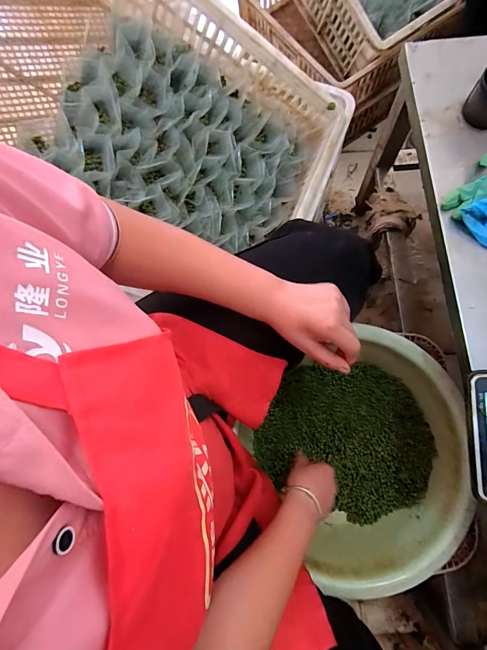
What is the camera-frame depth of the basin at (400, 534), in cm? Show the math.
Opposite edges: (407, 339), (352, 601)
Physical span across the line of sight ≈ 44.7 cm
Span in pixels = √((407 - 352)² + (601 - 339)²) = 268 px
Focal length ≈ 350 px
Depth = focal length · physical span / span in pixels = 350 · 44.7 / 268 = 58.4 cm
